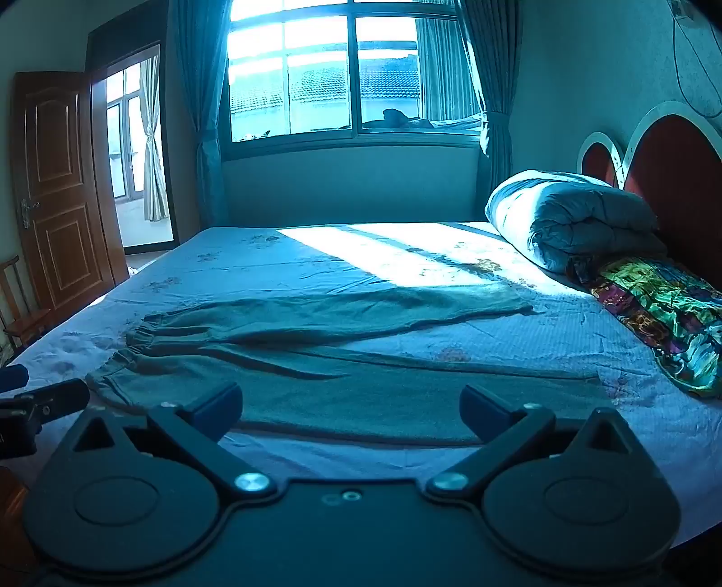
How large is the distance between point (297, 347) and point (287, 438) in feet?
0.69

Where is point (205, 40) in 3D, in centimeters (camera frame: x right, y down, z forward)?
(-88.1, -157.6, 135.9)

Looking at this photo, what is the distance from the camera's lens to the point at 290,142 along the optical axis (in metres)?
1.80

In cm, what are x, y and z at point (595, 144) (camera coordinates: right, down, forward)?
(111.4, -75.8, 112.0)

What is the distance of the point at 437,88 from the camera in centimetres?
254.5

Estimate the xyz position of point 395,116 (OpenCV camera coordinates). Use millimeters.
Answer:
(278, -1307, 2016)

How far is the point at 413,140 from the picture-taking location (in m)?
1.77

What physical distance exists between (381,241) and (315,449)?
93.4 cm

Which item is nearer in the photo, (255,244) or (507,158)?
(255,244)

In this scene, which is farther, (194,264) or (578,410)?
(194,264)

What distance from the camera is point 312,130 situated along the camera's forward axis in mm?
1812

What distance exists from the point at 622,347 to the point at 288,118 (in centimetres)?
213.2

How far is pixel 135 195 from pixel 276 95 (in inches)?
107.06

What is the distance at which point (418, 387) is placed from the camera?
47.3 cm

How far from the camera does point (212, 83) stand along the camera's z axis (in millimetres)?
1509

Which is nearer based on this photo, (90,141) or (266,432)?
(266,432)

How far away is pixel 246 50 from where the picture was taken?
1.66m

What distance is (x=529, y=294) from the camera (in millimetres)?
739

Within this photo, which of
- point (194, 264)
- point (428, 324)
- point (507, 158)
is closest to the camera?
point (428, 324)

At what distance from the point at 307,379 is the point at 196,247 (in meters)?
1.06

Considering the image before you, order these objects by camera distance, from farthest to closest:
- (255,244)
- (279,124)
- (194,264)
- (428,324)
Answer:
(279,124)
(255,244)
(194,264)
(428,324)

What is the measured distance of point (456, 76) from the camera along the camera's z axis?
245.6 centimetres

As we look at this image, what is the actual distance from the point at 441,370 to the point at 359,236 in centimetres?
87.9
